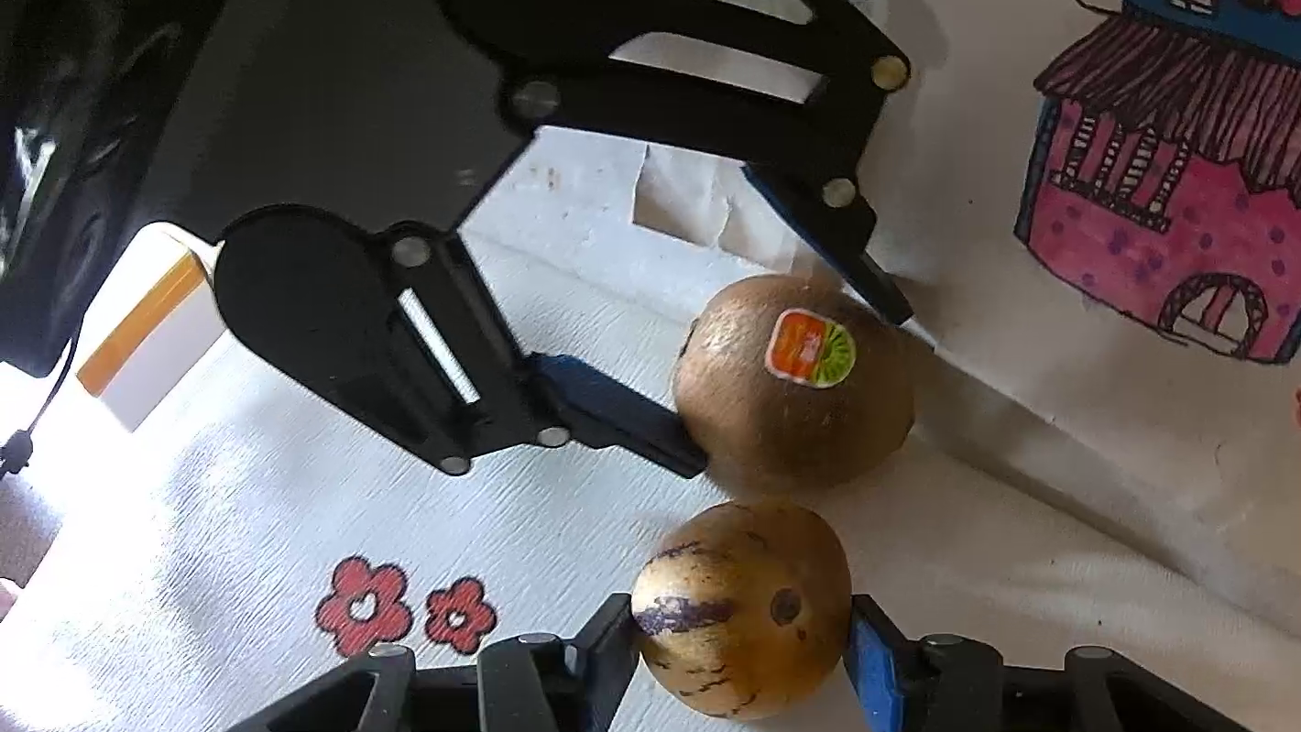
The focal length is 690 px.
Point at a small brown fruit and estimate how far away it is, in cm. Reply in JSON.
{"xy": [740, 602], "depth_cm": 12.4}
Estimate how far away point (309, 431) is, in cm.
20.1
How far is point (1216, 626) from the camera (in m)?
0.176
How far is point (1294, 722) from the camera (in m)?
0.155
